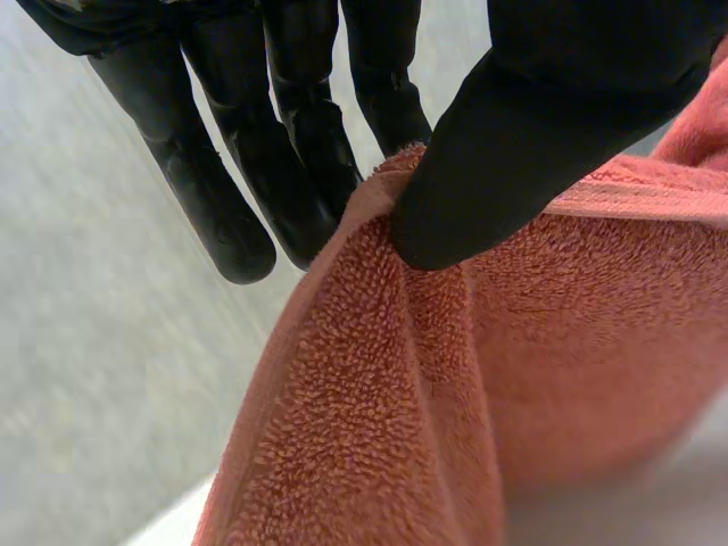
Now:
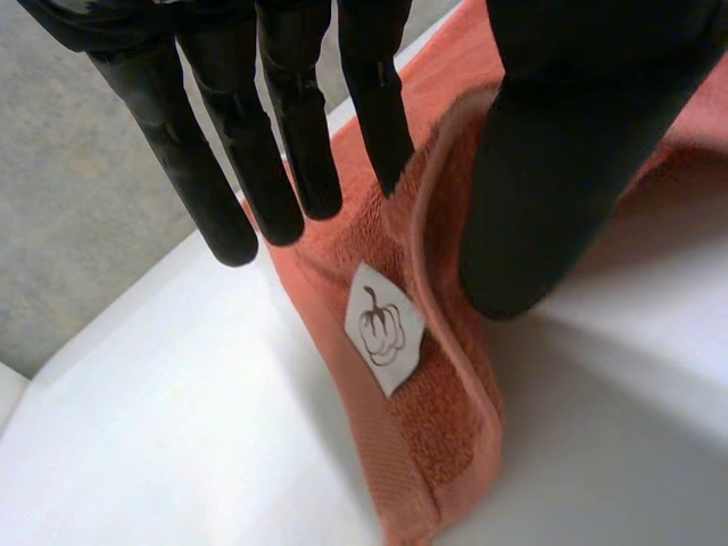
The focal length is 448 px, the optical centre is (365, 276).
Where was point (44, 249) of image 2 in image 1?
out of view
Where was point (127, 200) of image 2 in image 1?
[91, 494]
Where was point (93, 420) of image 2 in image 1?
out of view
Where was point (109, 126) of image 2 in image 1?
[94, 424]
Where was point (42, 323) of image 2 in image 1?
out of view
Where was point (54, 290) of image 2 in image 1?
out of view
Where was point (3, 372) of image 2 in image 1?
out of view
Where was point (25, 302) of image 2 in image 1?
out of view
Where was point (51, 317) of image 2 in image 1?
out of view
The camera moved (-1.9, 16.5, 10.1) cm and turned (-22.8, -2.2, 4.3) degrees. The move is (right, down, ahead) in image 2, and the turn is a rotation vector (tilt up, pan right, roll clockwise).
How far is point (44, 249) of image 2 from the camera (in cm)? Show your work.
Same point in image 1: out of view, so can't triangulate
Estimated depth ≈ 56.7 cm
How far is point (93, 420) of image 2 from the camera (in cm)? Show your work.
Same point in image 1: out of view, so can't triangulate
Estimated depth ≈ 35.4 cm
